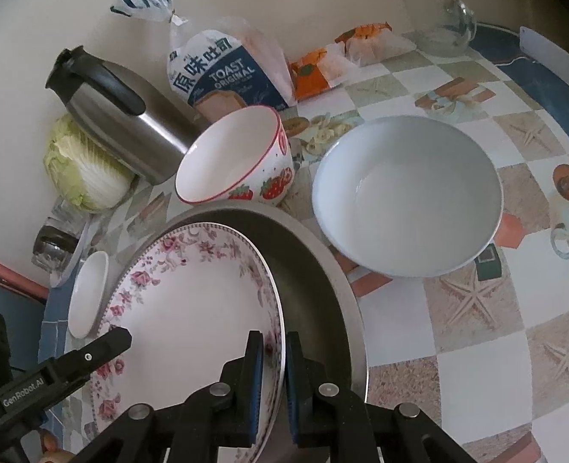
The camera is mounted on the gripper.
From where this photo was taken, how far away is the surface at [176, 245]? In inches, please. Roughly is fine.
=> About 7 inches.
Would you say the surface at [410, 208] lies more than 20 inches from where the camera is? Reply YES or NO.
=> NO
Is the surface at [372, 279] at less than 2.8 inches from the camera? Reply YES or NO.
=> NO
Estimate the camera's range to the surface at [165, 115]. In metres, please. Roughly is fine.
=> It's about 0.34 metres away.
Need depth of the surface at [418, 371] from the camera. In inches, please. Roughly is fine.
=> Its depth is about 5 inches.
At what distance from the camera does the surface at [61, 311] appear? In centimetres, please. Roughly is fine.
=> It's roughly 41 centimetres from the lens.
